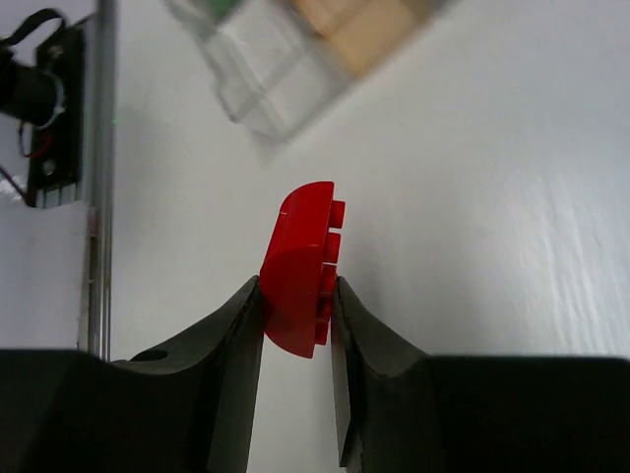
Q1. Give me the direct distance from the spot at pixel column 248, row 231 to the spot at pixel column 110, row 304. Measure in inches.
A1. 7.1 in.

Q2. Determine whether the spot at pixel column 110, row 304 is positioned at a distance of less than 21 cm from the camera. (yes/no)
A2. No.

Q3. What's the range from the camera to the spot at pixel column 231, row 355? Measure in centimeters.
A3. 8.3 cm.

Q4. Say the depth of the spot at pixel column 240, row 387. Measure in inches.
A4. 3.7 in.

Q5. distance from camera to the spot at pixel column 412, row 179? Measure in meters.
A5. 0.271 m.

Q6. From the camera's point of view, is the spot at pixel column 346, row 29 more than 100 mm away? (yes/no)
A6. Yes.

